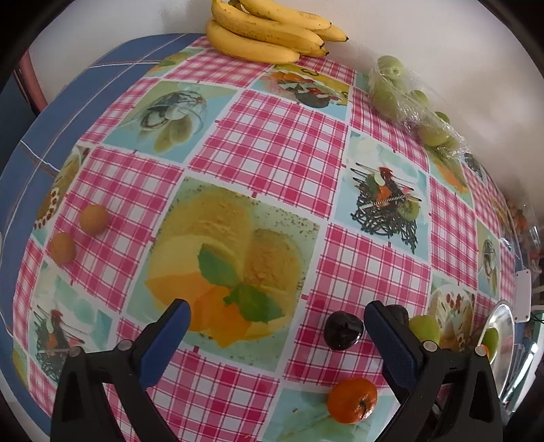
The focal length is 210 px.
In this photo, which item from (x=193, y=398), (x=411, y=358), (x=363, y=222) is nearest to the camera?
(x=411, y=358)

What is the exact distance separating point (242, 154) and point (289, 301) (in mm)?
125

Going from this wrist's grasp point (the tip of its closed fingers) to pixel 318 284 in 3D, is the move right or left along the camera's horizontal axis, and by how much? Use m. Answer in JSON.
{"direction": "right", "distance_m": 0.031}

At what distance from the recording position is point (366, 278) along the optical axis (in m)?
0.156

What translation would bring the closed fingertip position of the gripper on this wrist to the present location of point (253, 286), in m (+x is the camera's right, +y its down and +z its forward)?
(-0.015, -0.003, 0.009)

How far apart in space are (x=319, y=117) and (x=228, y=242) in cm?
16.7

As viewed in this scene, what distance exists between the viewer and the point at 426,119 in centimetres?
18.6

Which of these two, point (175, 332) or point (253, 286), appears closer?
point (175, 332)

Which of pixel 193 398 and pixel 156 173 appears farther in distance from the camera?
pixel 156 173

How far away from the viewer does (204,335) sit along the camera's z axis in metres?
0.124

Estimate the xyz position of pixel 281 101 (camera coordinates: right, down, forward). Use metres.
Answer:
(0.006, -0.154, 0.196)

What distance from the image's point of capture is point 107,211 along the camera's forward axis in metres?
0.133

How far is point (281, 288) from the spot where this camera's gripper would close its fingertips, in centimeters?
1.3

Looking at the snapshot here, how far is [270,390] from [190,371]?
5.7 centimetres

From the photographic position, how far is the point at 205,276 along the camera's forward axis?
13.6 centimetres

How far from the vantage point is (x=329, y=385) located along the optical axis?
126 mm

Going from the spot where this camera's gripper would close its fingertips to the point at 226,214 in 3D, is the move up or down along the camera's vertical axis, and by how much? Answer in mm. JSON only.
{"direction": "up", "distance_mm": 53}

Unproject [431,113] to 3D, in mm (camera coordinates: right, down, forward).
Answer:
(200, -163, 175)

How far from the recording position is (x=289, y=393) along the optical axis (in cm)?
12.0

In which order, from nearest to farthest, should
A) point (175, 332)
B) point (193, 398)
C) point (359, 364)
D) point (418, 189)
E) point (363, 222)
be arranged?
point (175, 332)
point (193, 398)
point (359, 364)
point (363, 222)
point (418, 189)

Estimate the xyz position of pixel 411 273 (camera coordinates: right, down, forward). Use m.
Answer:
(0.127, 0.032, 0.164)

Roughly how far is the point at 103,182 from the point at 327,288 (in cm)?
21.6

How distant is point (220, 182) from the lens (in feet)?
0.513

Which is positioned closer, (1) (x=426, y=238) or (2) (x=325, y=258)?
(2) (x=325, y=258)

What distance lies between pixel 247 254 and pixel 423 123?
0.911ft

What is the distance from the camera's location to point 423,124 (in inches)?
7.80

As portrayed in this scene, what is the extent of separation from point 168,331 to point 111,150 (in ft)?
0.621
